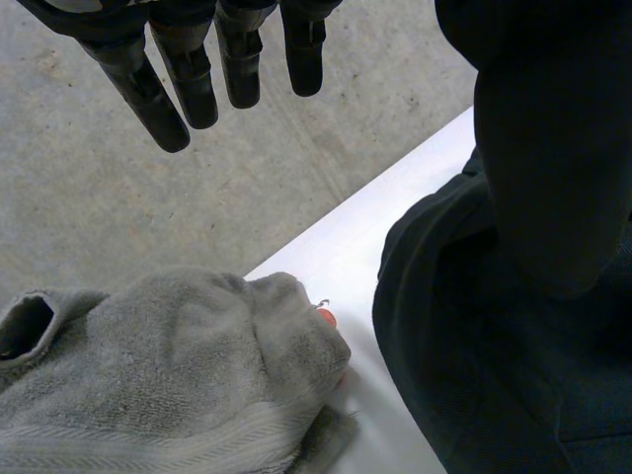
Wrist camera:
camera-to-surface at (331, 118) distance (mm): 660
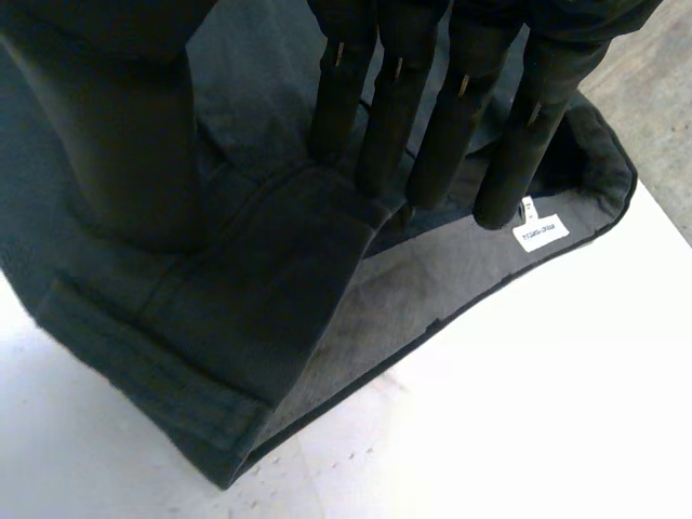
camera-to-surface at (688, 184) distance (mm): 480
